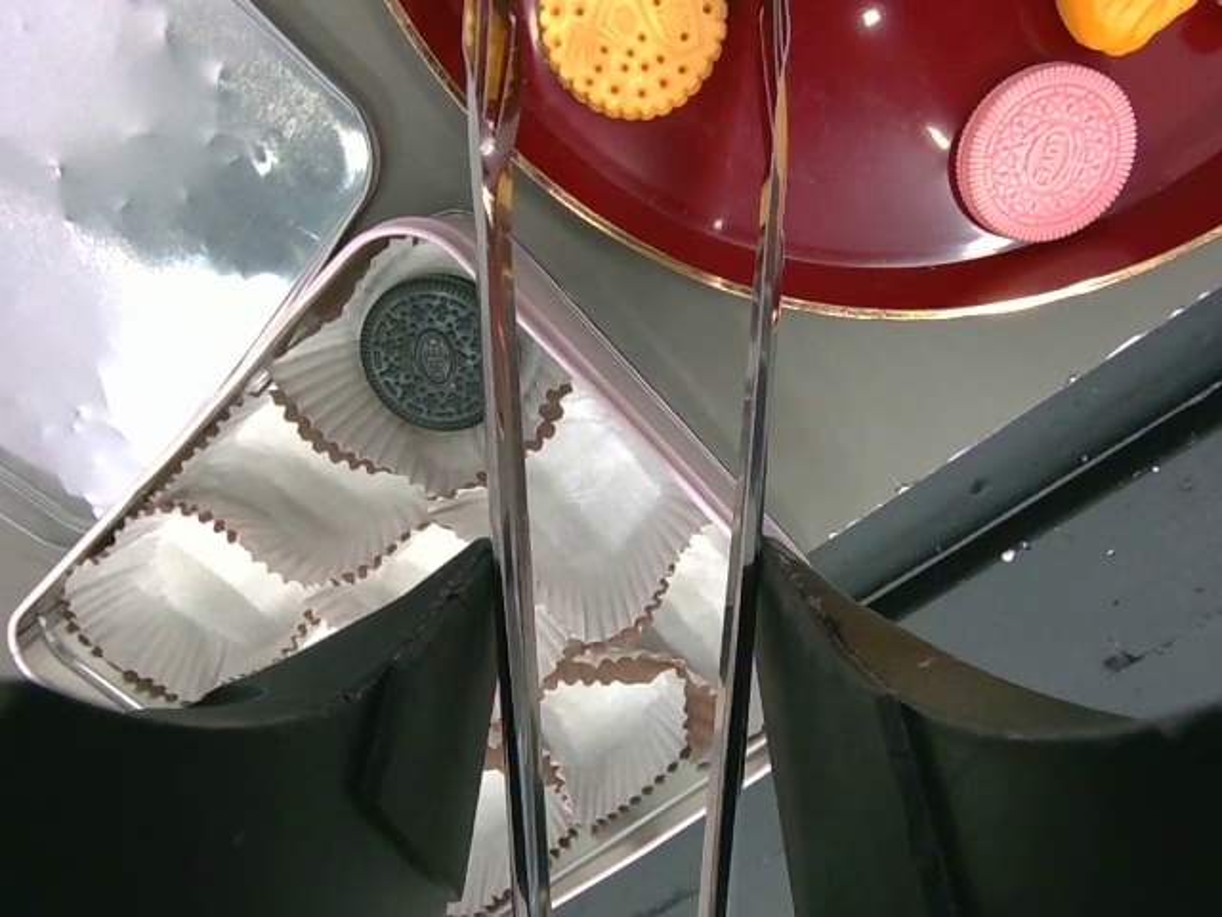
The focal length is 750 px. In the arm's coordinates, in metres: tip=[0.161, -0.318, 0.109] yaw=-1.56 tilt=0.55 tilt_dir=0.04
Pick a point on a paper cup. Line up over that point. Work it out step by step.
Paper cup: pixel (182, 575)
Going straight down, the gripper lands at: (633, 442)
Error right in the picture ~ -0.155 m
Error up in the picture ~ -0.050 m
Picture right, in the arm's axes = (cos(yaw), sin(yaw)) = (cos(-1.56), sin(-1.56)) = (0.011, -1.000)
Picture up, in the arm's axes = (-sin(yaw), cos(yaw)) = (1.000, 0.011)
Move = error right * picture right + error up * picture up = -0.155 * (0.011, -1.000) + (-0.050) * (1.000, 0.011) = (-0.052, 0.154) m
Target = tip + move = (0.161, -0.318) + (-0.052, 0.154) = (0.109, -0.164) m
Distance to move = sqrt((-0.052)**2 + 0.154**2) = 0.163 m
Already lined up (within 0.02 m)? 0.163 >= 0.02, so no
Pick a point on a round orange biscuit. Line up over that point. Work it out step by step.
Round orange biscuit: pixel (629, 48)
Going straight down, the gripper lands at: (633, 442)
Error right in the picture ~ -0.001 m
Error up in the picture ~ 0.105 m
Picture right, in the arm's axes = (cos(yaw), sin(yaw)) = (cos(-1.56), sin(-1.56)) = (0.011, -1.000)
Picture up, in the arm's axes = (-sin(yaw), cos(yaw)) = (1.000, 0.011)
Move = error right * picture right + error up * picture up = -0.001 * (0.011, -1.000) + 0.105 * (1.000, 0.011) = (0.105, 0.002) m
Target = tip + move = (0.161, -0.318) + (0.105, 0.002) = (0.266, -0.316) m
Distance to move = sqrt(0.105**2 + 0.002**2) = 0.105 m
Already lined up (within 0.02 m)? 0.105 >= 0.02, so no
